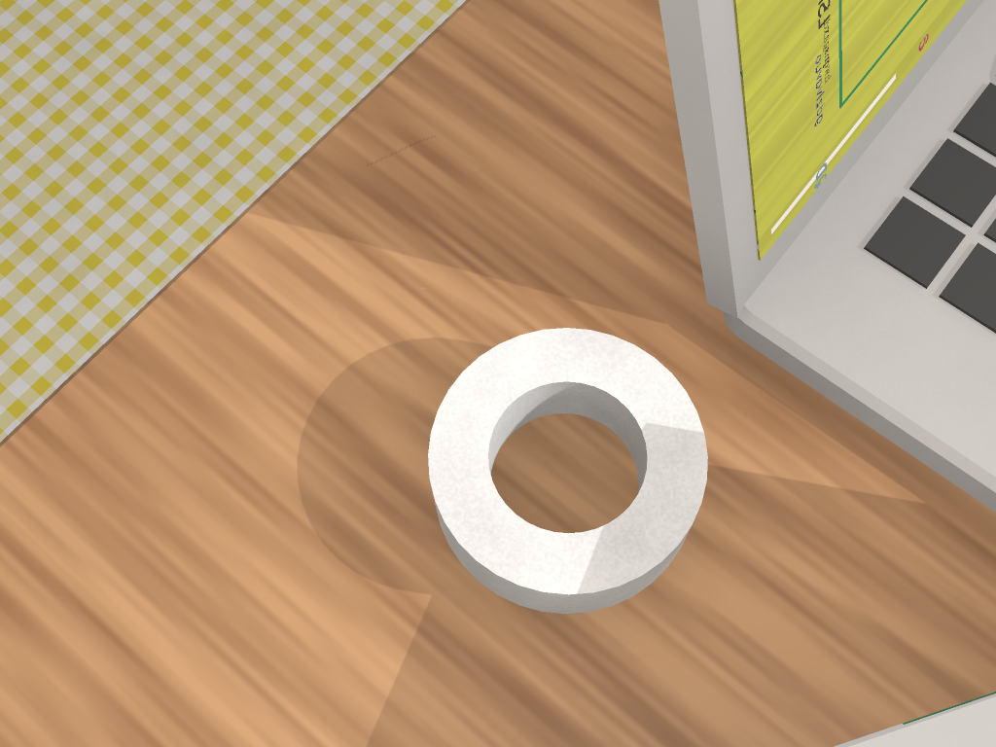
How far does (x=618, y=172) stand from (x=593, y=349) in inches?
2.26

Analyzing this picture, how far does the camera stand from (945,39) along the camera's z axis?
11.69 inches

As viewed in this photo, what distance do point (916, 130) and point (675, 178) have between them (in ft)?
0.18

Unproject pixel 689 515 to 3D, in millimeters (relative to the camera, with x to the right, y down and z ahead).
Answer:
(38, 28, 252)

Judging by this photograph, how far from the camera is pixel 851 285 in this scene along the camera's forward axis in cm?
27.7

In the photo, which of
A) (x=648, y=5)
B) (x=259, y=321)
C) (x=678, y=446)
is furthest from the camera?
(x=648, y=5)

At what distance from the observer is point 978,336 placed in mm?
272

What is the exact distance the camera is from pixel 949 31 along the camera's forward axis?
297 mm

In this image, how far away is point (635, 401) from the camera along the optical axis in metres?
0.26

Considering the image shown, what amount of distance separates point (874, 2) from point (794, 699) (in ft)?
0.46

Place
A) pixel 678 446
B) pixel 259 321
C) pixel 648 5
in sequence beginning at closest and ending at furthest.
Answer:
pixel 678 446, pixel 259 321, pixel 648 5

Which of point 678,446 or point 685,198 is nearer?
point 678,446

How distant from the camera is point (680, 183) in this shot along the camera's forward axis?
0.30 m

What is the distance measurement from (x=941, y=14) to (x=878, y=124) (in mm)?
28

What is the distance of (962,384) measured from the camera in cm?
26.8

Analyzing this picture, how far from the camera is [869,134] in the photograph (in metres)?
0.29

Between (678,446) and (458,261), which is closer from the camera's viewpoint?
(678,446)

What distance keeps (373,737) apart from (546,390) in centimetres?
7.8

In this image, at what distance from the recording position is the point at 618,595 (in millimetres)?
256

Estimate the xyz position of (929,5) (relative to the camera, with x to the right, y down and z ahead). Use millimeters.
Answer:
(94, -80, 277)

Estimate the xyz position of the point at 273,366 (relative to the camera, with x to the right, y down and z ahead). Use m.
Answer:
(-0.050, -0.002, 0.285)

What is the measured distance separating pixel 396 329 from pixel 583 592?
3.07 inches
